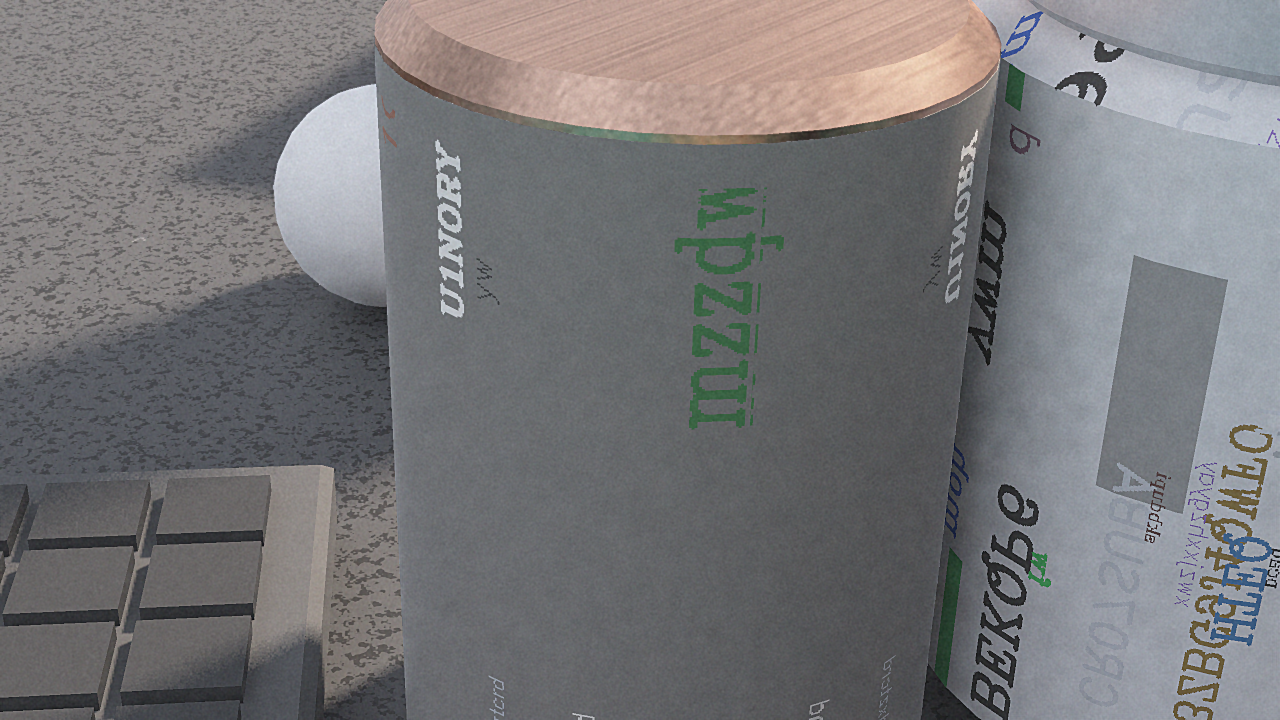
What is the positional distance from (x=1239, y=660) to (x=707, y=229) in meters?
0.096

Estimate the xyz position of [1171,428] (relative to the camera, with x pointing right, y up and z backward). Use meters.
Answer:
(0.065, -0.008, -0.221)

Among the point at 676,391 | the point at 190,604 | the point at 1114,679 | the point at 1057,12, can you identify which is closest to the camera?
the point at 676,391

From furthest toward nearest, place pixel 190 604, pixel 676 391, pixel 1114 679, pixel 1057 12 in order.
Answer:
pixel 190 604 > pixel 1114 679 > pixel 1057 12 > pixel 676 391

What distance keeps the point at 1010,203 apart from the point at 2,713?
0.147 meters

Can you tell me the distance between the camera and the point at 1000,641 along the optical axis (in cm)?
25.2

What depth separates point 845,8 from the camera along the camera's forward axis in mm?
210

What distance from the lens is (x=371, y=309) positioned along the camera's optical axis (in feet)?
1.257

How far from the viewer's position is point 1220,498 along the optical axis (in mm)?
222

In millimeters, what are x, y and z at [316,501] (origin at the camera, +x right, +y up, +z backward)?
(-52, -23, -292)

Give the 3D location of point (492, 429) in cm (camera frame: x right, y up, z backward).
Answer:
(-1.7, -0.8, -20.9)

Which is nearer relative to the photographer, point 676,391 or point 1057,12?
point 676,391

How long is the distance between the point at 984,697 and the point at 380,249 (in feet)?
0.519

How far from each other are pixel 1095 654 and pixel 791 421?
0.216ft

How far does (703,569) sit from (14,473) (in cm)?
16.4

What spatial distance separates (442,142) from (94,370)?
0.183 meters

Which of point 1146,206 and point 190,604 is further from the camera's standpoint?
point 190,604

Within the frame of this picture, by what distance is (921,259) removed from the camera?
0.665 feet

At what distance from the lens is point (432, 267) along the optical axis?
0.676 ft

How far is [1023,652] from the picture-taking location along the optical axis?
249 mm

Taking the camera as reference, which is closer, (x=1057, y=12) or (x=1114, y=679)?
(x=1057, y=12)

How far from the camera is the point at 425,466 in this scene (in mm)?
222

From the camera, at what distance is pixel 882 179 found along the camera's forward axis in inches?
7.60
